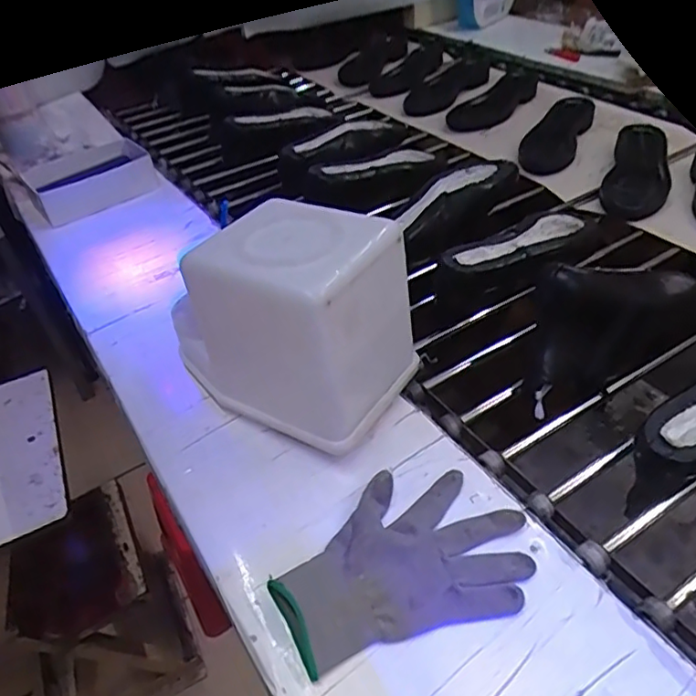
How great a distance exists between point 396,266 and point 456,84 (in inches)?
32.98

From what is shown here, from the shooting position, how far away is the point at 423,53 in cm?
129.8

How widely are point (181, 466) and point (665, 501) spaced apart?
427mm

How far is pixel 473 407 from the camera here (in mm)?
604

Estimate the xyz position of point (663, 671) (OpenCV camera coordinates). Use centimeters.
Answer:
(20.4, 20.9, 38.1)

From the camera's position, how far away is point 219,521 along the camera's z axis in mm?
491

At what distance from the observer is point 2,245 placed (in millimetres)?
1705

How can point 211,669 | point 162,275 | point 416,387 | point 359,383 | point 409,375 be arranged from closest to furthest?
point 359,383, point 409,375, point 416,387, point 162,275, point 211,669

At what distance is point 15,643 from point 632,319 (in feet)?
3.08

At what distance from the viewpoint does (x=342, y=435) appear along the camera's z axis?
499 millimetres

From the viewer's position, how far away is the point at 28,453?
81.2cm

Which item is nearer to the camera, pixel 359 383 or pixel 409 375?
pixel 359 383

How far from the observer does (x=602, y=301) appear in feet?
1.94

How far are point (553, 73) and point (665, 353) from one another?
82.6 cm

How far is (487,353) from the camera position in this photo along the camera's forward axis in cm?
65.1

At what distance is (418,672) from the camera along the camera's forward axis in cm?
39.2

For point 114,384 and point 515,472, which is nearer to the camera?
point 515,472

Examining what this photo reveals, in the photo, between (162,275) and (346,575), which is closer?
(346,575)

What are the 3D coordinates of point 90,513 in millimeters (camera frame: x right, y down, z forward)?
(-471, 303, 1079)

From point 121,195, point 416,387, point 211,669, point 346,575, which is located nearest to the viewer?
point 346,575

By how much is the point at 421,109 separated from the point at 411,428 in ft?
2.61

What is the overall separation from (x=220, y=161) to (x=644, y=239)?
2.270 feet

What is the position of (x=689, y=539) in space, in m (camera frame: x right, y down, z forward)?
(0.379, 0.213, 0.655)
